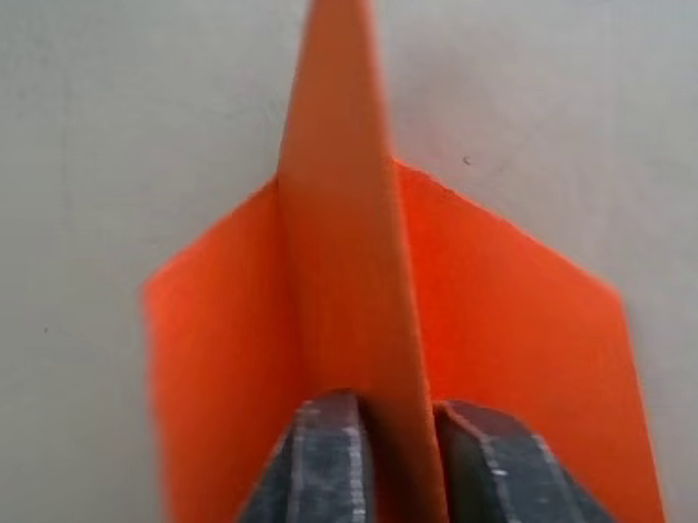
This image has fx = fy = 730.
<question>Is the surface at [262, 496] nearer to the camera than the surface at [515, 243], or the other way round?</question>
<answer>surface at [262, 496]</answer>
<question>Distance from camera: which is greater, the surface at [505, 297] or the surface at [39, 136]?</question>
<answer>surface at [39, 136]</answer>
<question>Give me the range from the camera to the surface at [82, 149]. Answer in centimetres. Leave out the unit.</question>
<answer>15.8</answer>
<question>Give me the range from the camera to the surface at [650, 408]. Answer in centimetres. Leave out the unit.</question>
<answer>12.0</answer>
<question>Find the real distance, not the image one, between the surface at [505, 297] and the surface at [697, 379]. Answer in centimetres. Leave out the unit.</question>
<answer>3.6</answer>
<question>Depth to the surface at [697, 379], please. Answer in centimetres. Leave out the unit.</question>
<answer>12.2</answer>
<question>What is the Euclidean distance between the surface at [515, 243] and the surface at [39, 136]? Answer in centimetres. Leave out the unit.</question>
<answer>10.5</answer>
